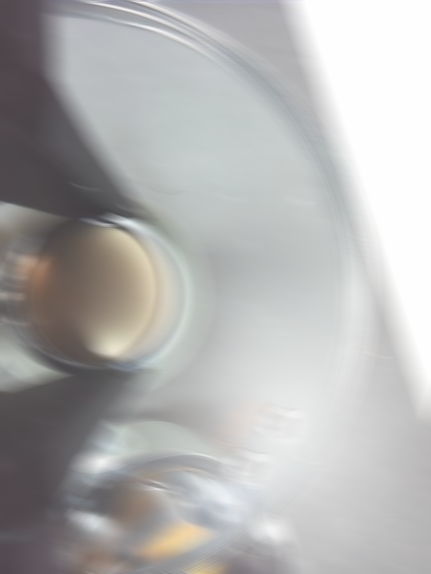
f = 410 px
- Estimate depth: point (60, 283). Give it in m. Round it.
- 0.10 m
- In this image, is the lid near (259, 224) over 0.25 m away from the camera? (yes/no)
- Yes
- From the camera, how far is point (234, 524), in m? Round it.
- 0.19 m
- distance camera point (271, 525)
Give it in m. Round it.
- 0.39 m
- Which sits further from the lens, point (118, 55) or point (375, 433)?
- Point (375, 433)
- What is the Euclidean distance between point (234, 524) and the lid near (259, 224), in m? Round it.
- 0.43 m
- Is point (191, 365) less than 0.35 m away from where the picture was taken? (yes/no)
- No
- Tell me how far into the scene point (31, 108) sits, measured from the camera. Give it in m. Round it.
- 0.06 m
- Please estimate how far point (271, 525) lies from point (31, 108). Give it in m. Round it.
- 0.42 m
